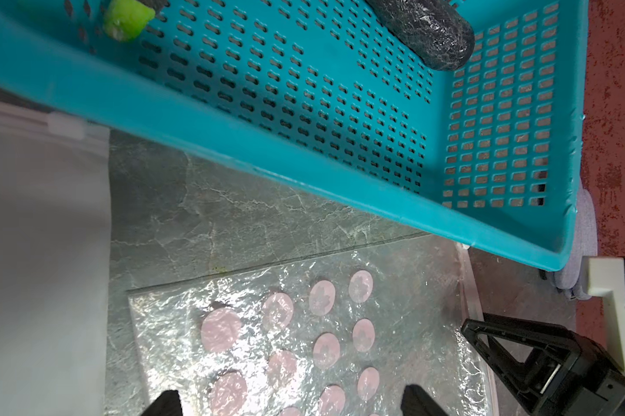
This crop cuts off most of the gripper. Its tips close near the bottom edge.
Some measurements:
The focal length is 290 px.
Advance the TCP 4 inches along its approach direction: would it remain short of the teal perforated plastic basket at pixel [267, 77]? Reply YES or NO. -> YES
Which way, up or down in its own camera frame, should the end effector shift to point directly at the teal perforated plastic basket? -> Up
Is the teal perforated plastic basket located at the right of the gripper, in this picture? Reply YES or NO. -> NO
